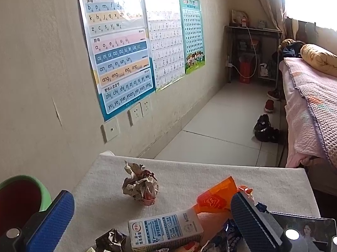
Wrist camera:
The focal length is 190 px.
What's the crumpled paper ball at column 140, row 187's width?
6.9 cm
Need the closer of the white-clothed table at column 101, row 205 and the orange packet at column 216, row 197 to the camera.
the orange packet
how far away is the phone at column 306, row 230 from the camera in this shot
23.7 cm
